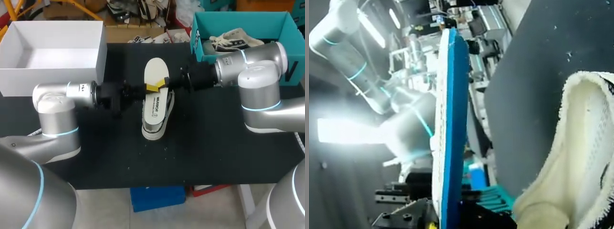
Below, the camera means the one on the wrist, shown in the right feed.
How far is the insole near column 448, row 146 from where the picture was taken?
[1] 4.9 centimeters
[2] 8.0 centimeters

2

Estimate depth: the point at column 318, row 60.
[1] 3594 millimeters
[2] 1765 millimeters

2

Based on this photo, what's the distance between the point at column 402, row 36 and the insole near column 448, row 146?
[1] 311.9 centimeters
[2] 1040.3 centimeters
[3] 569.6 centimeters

3

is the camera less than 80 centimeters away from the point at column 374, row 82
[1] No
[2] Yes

2

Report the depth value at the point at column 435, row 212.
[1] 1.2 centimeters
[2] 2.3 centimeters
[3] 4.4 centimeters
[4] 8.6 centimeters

4

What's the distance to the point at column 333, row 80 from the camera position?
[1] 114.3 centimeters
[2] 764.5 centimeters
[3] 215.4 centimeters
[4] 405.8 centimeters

3

